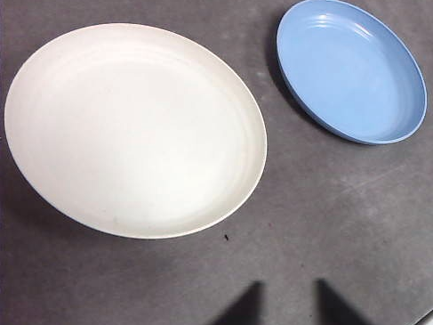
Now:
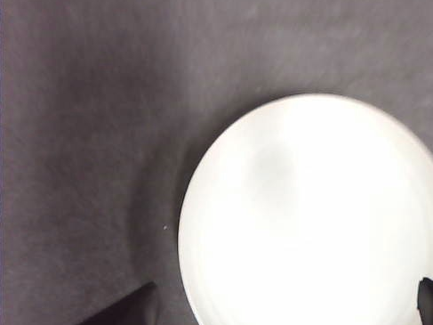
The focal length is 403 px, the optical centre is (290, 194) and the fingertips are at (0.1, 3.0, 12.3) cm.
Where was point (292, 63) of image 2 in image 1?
[99, 13]
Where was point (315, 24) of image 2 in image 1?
out of view
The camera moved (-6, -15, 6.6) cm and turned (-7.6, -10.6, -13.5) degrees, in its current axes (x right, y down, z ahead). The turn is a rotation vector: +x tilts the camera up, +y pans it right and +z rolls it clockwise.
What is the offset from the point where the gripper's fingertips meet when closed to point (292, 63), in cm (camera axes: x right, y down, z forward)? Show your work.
Match in image 1: (99, 13)
Lens distortion: small
Corrected for the turn = (99, 13) rotated by (7.6, 10.6, 13.5) degrees = (226, -75)
Disparity in y = -75 − 63 = -138 px
Pixels from centre = -75 − 194 = -269 px
Depth = (focal length × move down − pixels from centre × move ahead) / disparity = (403 × (-15) − (-269) × 6.6) / (-138) = (-6045 − (-1775.4)) / (-138) = -4269.6 / (-138) = 30.9 cm
Right of the camera = (x − centre x) × depth / focal length = (292 − 290) × 30.9 / 403 = 0.2 cm
Down from the camera = (y − centre y) × depth / focal length = (63 − 194) × 30.9 / 403 = -10.0 cm
From the fingertips = (right, down, depth) − fingertips = (0.2, -10.0, 30.9) − (0.1, 3.0, 12.3) = (0.1, -13.0, 18.6) cm
Between the fingers? no
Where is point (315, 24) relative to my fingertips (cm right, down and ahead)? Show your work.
Match in image 1: out of view, so can't triangulate
Depth by eye ≈ 32.6 cm
Right of the camera = (x − centre x) × depth / focal length = (315 − 290) × 32.6 / 403 = 2.0 cm
Down from the camera = (y − centre y) × depth / focal length = (24 − 194) × 32.6 / 403 = -13.8 cm
From the fingertips = (right, down, depth) − fingertips = (2.0, -13.8, 32.6) − (0.1, 3.0, 12.3) = (1.9, -16.8, 20.3) cm
Between the fingers? no
